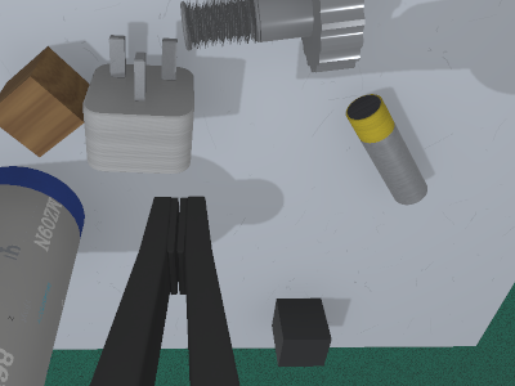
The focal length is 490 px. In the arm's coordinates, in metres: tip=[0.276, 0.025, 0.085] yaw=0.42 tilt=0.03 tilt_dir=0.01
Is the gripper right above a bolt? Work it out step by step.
Bolt: pixel (295, 10)
Where the gripper would land: (182, 127)
Gap right in the picture: about 0.043 m
Gap up in the picture: about 0.043 m
Picture right, in the arm's axes = (cos(yaw), sin(yaw)) = (cos(0.42), sin(0.42)) = (0.913, 0.408)
Picture up, in the arm's axes = (-sin(yaw), cos(yaw)) = (-0.408, 0.913)
Move = gap right * picture right + gap up * picture up = 0.043 * (0.913, 0.408) + 0.043 * (-0.408, 0.913) = (0.022, 0.057) m
Target = tip + move = (0.276, 0.025) + (0.022, 0.057) = (0.298, 0.082) m
Distance to move = sqrt(0.022^2 + 0.057^2) = 0.061 m
Lined up (within 0.02 m)? 0.061 >= 0.02, so no
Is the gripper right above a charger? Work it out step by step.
Charger: pixel (139, 115)
Where the gripper would land: (182, 127)
Gap right in the picture: about -0.017 m
Gap up in the picture: about 0.006 m
Picture right, in the arm's axes = (cos(yaw), sin(yaw)) = (cos(0.42), sin(0.42)) = (0.913, 0.408)
Picture up, in the arm's axes = (-sin(yaw), cos(yaw)) = (-0.408, 0.913)
Move = gap right * picture right + gap up * picture up = -0.017 * (0.913, 0.408) + 0.006 * (-0.408, 0.913) = (-0.018, -0.001) m
Target = tip + move = (0.276, 0.025) + (-0.018, -0.001) = (0.258, 0.024) m
Distance to move = sqrt((-0.018)^2 + (-0.001)^2) = 0.018 m
Lined up (within 0.02 m)? 0.018 < 0.02, so yes
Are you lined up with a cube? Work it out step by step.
Cube: pixel (41, 103)
Where the gripper would land: (182, 127)
Gap right in the picture: about -0.058 m
Gap up in the picture: about 0.004 m
Picture right, in the arm's axes = (cos(yaw), sin(yaw)) = (cos(0.42), sin(0.42)) = (0.913, 0.408)
Picture up, in the arm's axes = (-sin(yaw), cos(yaw)) = (-0.408, 0.913)
Move = gap right * picture right + gap up * picture up = -0.058 * (0.913, 0.408) + 0.004 * (-0.408, 0.913) = (-0.055, -0.020) m
Target = tip + move = (0.276, 0.025) + (-0.055, -0.020) = (0.221, 0.005) m
Distance to move = sqrt((-0.055)^2 + (-0.020)^2) = 0.059 m
Lined up (within 0.02 m)? 0.059 >= 0.02, so no
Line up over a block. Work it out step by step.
Block: pixel (300, 332)
Where the gripper would land: (182, 127)
Gap right in the picture: about 0.067 m
Gap up in the picture: about -0.170 m
Picture right, in the arm's axes = (cos(yaw), sin(yaw)) = (cos(0.42), sin(0.42)) = (0.913, 0.408)
Picture up, in the arm's axes = (-sin(yaw), cos(yaw)) = (-0.408, 0.913)
Move = gap right * picture right + gap up * picture up = 0.067 * (0.913, 0.408) + (-0.170) * (-0.408, 0.913) = (0.131, -0.128) m
Target = tip + move = (0.276, 0.025) + (0.131, -0.128) = (0.407, -0.103) m
Distance to move = sqrt(0.131^2 + (-0.128)^2) = 0.183 m
Lined up before the move (within 0.02 m)? 0.183 >= 0.02, so no
